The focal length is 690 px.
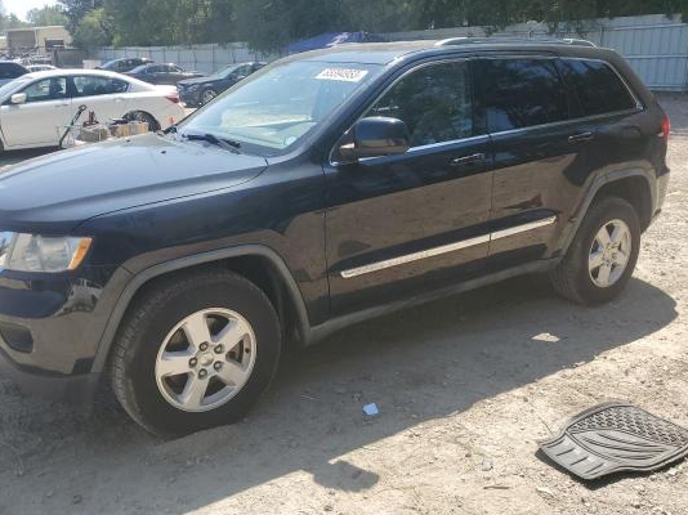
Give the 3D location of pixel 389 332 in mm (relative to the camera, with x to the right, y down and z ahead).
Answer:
(300, 495, 4540)

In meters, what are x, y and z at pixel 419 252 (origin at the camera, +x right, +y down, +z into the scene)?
(0.42, -0.03, 3.82)

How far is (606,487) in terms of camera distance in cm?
303

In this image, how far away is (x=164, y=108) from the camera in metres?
12.3

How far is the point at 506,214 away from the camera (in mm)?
4163

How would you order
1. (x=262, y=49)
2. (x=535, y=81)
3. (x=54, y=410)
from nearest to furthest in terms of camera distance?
1. (x=54, y=410)
2. (x=535, y=81)
3. (x=262, y=49)

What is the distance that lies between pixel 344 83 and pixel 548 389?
2030mm

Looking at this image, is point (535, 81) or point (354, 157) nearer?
point (354, 157)

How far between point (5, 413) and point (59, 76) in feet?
31.3

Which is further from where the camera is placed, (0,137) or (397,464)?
(0,137)

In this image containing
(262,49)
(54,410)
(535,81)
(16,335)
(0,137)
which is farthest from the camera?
(262,49)

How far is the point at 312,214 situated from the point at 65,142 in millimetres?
6370

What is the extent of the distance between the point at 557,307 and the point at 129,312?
3133 millimetres

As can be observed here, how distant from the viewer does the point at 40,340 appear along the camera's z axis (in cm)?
289

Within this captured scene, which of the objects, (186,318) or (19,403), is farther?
(19,403)

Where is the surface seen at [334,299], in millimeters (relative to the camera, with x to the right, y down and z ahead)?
(-51, 217, 3576)

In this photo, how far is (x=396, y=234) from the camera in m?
3.70

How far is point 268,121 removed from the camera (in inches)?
155

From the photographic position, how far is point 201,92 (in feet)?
74.7

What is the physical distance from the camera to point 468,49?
4072mm

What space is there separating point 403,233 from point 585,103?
5.79ft

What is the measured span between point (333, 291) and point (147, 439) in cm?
117

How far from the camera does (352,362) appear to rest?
414cm
